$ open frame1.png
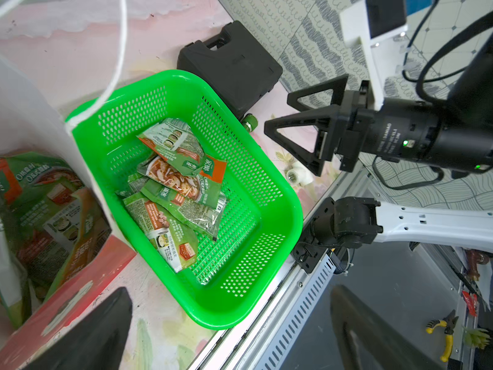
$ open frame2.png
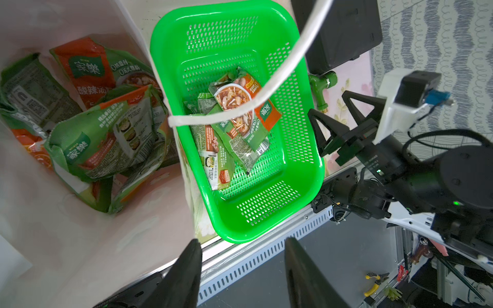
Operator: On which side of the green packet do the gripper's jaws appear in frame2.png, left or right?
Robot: Right
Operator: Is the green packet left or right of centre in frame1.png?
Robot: Left
